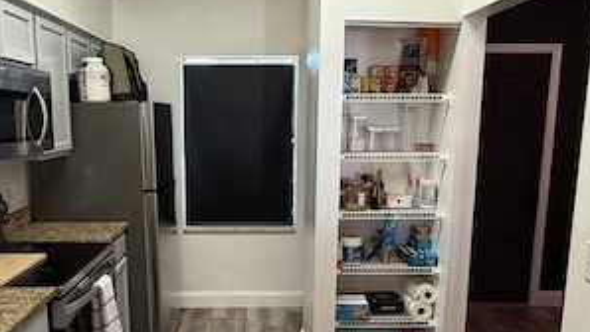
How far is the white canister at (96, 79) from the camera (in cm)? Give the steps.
Endpoints: (94, 56), (94, 102)
Real size ~ 28.9 cm
Size in the image = 102 - 56 = 46 px
Focal length ~ 490 px
Depth = focal length * real size / size in the image = 490 * 28.9 / 46 = 307.8 cm
